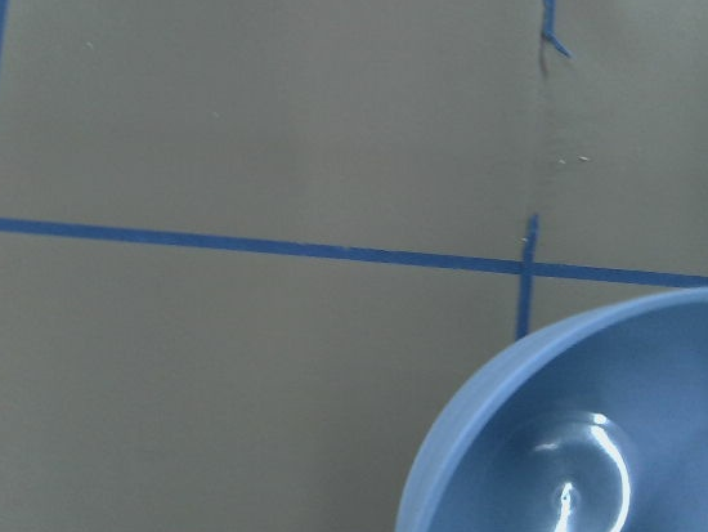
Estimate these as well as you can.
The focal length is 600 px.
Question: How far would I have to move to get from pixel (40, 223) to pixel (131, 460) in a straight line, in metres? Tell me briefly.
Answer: The straight-line distance between pixel (40, 223) and pixel (131, 460) is 0.180 m.

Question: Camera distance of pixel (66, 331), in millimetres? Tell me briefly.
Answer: The distance between the lens and pixel (66, 331) is 422 mm.

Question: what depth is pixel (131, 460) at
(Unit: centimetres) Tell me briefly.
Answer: The camera is separated from pixel (131, 460) by 42.0 cm.

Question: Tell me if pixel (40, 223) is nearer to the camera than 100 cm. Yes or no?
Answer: Yes.

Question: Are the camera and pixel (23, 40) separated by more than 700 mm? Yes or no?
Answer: No.

